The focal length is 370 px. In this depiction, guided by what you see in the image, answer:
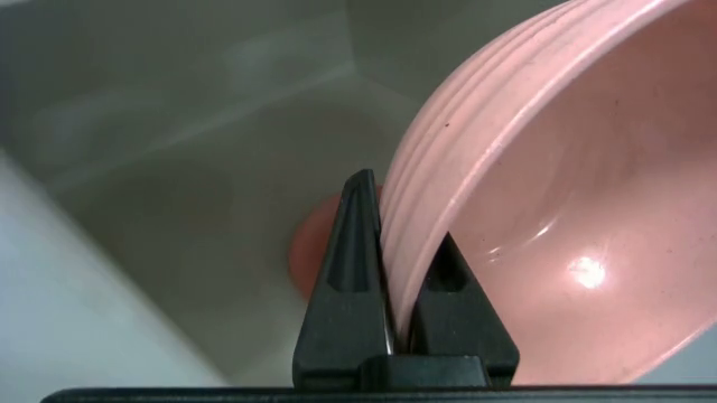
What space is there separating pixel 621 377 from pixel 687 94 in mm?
103

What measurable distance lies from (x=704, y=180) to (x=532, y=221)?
0.057 metres

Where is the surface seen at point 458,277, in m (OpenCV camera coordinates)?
(0.023, 0.015, 0.079)

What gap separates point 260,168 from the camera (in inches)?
16.01

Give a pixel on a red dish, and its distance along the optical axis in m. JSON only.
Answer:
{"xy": [314, 242], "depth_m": 0.375}

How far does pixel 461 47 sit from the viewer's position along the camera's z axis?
402mm

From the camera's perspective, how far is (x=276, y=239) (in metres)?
0.387

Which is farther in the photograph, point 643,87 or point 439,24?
point 439,24

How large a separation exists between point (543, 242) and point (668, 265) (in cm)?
4.4

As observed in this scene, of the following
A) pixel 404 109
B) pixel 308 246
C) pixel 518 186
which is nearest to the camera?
pixel 518 186

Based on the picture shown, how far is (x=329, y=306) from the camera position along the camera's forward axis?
7.0cm

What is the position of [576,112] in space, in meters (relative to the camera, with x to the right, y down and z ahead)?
(0.079, -0.033, 0.128)

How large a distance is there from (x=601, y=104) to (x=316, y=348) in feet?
0.411

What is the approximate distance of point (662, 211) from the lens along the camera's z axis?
0.137 meters

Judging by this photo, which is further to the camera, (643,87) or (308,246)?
(308,246)

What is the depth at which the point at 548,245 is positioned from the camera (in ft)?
0.498

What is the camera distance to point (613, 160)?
13.6 centimetres

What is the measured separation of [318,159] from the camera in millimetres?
431
